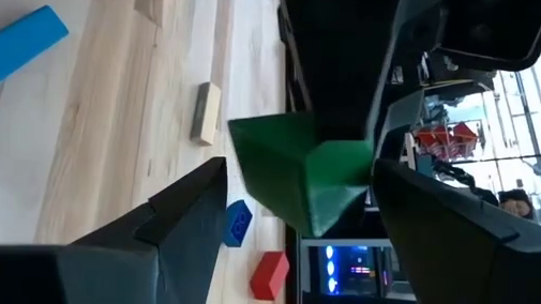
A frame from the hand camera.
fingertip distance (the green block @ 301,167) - 0.023 m.
